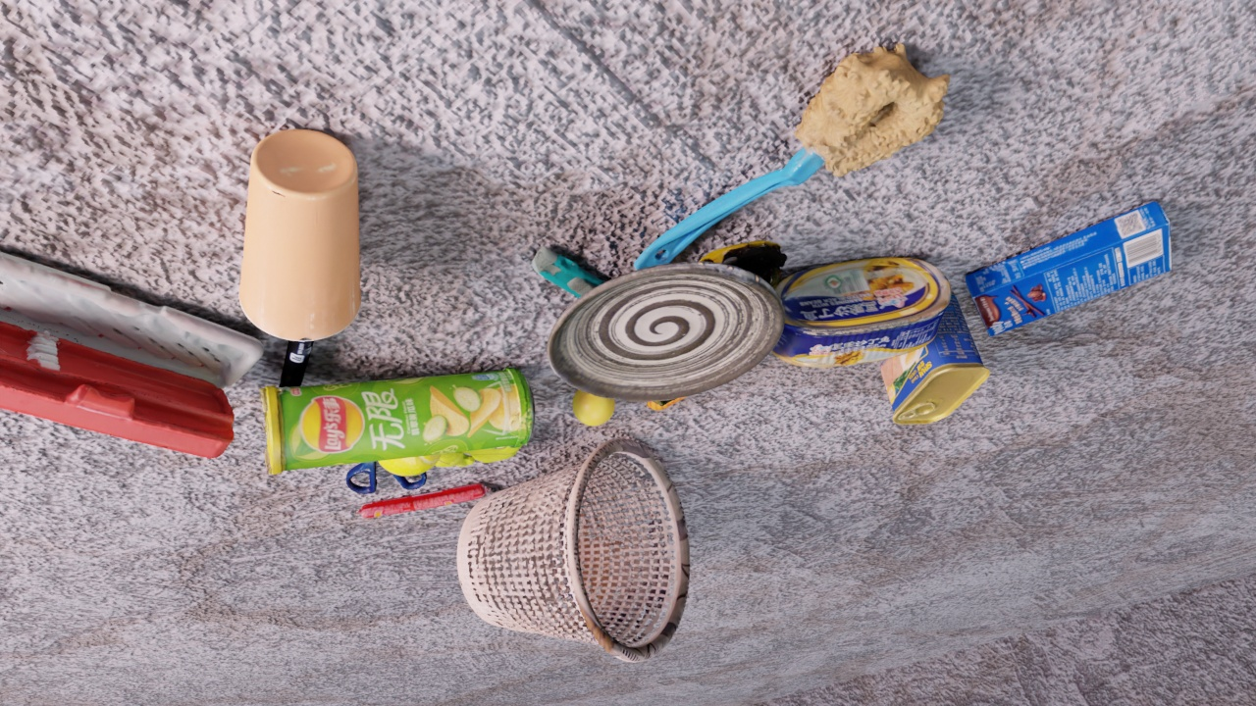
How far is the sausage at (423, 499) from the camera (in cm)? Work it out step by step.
Opposite edges: (360, 513), (487, 489)
Real size ≈ 14.6 cm
Apparent size = sqrt((487 - 360)^2 + (513 - 489)^2) = 129 px
Focal length ≈ 900 px
Depth = focal length * real size / apparent size = 900 * 14.6 / 129 = 101.9 cm
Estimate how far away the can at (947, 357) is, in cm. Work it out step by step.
Opposite edges: (892, 420), (973, 341)
Real size ≈ 10.2 cm
Apparent size = sqrt((973 - 892)^2 + (420 - 341)^2) = 113 px
Depth = focal length * real size / apparent size = 900 * 10.2 / 113 = 81.2 cm
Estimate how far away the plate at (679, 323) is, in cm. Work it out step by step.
Opposite edges: (549, 361), (781, 304)
Real size ≈ 17.9 cm
Apparent size = sqrt((781 - 549)^2 + (361 - 304)^2) = 239 px
Depth = focal length * real size / apparent size = 900 * 17.9 / 239 = 67.4 cm
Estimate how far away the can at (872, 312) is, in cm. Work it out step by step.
Opposite edges: (784, 320), (949, 300)
Real size ≈ 13.6 cm
Apparent size = sqrt((949 - 784)^2 + (320 - 300)^2) = 166 px
Depth = focal length * real size / apparent size = 900 * 13.6 / 166 = 73.7 cm
